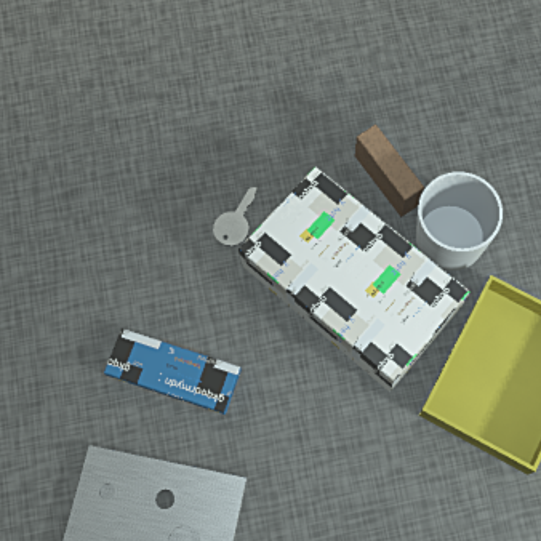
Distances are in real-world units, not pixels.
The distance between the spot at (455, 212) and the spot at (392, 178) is 0.063m.
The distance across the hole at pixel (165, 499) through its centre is 0.013m.
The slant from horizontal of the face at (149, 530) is 0°.
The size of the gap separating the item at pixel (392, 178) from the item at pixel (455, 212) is 0.006m.
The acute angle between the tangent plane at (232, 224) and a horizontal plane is 0°.
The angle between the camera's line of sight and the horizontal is 74°.
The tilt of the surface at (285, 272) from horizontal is 1°.
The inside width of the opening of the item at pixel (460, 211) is 0.055m.
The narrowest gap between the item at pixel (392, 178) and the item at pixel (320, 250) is 0.024m.
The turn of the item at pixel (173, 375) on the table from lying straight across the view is 19°.
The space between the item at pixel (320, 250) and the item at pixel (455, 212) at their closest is 0.008m.
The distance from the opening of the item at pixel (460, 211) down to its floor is 0.057m.
